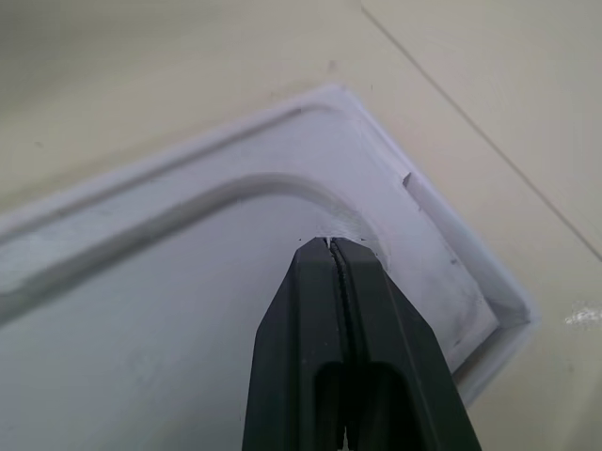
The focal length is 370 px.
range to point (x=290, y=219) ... 11 centimetres
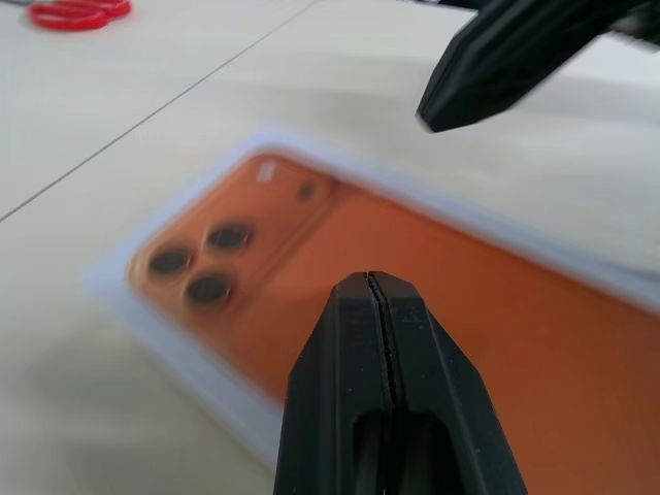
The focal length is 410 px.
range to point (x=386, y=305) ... 7 centimetres
